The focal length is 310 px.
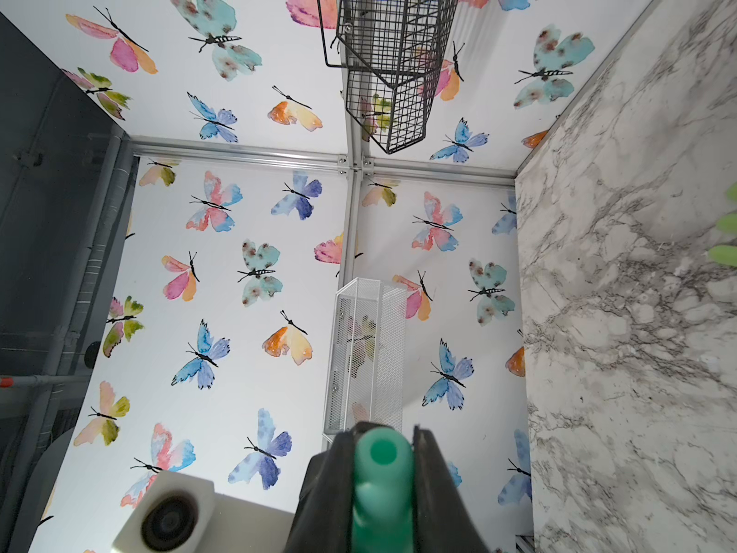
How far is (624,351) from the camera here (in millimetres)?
386

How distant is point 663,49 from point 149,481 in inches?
41.31

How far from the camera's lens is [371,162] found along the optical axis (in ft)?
2.465

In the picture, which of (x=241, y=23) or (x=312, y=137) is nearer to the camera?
(x=241, y=23)

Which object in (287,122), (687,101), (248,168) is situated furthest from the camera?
(248,168)

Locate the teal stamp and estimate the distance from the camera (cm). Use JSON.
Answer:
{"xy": [381, 478], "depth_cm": 7.5}

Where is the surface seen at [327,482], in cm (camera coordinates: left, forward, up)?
(1.0, 7.4, -4.5)

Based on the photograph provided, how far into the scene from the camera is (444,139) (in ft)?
2.227

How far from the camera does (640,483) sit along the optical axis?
353 millimetres

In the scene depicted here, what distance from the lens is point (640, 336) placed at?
0.364 m

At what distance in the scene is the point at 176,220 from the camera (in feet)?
2.479

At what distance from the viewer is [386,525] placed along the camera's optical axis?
73mm

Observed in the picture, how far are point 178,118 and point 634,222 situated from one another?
0.852 m

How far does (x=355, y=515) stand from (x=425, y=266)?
688 millimetres

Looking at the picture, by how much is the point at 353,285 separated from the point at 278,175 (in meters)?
0.390

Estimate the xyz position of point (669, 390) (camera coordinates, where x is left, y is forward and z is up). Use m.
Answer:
(-0.325, 0.326, -0.114)

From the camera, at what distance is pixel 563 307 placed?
0.514 metres

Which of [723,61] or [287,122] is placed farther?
[287,122]
